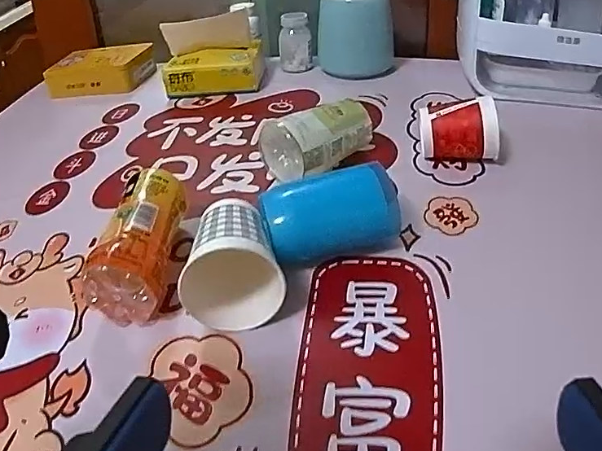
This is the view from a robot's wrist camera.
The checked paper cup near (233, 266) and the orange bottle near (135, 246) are 8 centimeters apart.
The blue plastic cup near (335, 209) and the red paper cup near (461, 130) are 18 centimeters apart.
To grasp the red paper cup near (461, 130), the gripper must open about 8 centimeters.
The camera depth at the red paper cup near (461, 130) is 48 centimeters.
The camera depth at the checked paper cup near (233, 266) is 33 centimeters.
